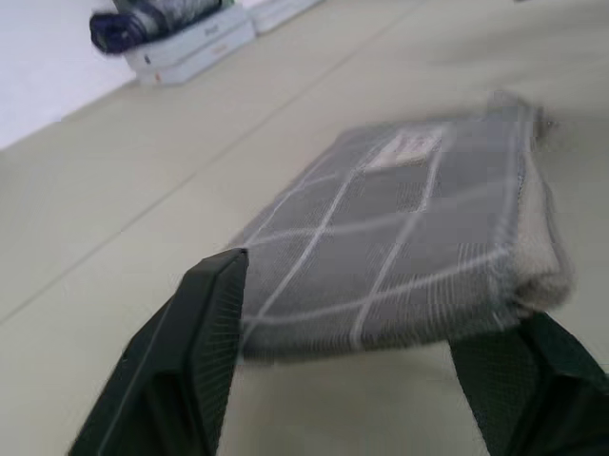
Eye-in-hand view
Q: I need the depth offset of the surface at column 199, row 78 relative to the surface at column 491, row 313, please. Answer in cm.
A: The camera's distance to the surface at column 199, row 78 is greater than its distance to the surface at column 491, row 313 by 45 cm.
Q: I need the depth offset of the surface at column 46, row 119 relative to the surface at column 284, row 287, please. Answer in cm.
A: The camera's distance to the surface at column 46, row 119 is greater than its distance to the surface at column 284, row 287 by 44 cm.
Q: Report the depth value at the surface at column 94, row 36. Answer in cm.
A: The surface at column 94, row 36 sits 48 cm from the camera.
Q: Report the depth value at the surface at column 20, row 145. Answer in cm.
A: The z-distance from the camera to the surface at column 20, row 145 is 52 cm.
